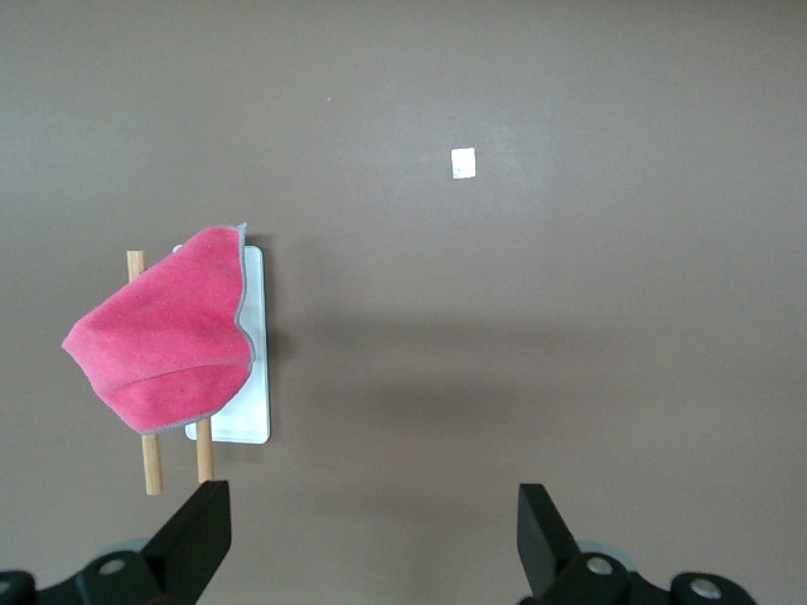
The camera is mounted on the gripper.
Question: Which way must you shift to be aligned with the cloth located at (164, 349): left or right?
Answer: The side of the gripper that the cloth located at (164, 349) is on is the left.

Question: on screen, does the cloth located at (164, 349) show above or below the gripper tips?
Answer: The cloth located at (164, 349) appears above the gripper tips in the camera image.

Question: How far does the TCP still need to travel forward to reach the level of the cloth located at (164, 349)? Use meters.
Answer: To be level with the cloth located at (164, 349), the gripper must still advance 0.275 m.

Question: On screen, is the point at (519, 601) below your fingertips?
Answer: Yes.

